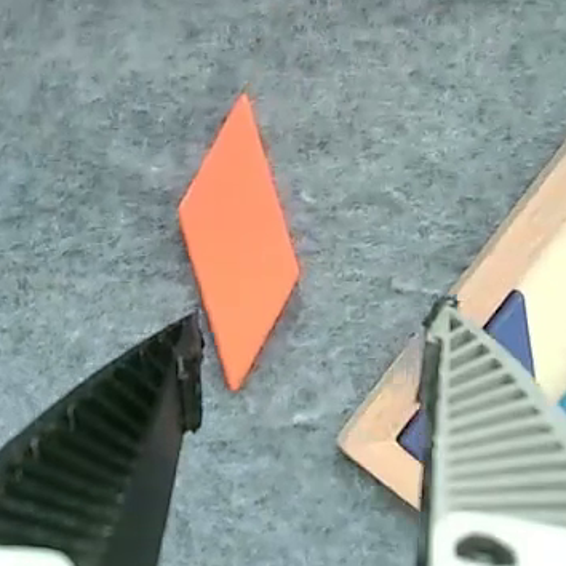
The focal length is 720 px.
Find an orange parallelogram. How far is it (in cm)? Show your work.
Location: (240, 239)
Endpoints: (189, 256), (288, 227)
Span in pixels = √((288 − 189)² + (256 − 227)²) = 103 px
Actual span ≈ 2.6 cm
Depth = focal length × actual span / span in pixels = 720 × 2.6 / 103 = 18.2 cm
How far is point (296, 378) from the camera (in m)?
0.19
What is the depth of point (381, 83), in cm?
19.0
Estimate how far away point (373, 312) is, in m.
0.19
